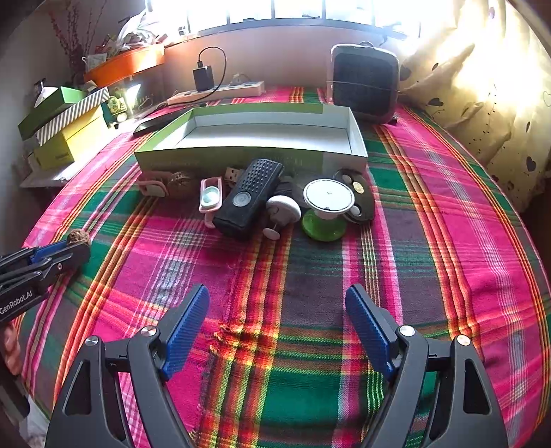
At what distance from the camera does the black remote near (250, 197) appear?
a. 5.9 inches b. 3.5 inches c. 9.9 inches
a

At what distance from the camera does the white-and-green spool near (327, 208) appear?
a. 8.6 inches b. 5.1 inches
b

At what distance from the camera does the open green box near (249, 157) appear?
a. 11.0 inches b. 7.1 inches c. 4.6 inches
b

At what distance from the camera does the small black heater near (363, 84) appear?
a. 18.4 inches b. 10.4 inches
b

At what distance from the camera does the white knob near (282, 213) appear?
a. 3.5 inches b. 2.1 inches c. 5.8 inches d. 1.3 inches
c

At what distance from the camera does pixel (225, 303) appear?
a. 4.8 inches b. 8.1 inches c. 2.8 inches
a

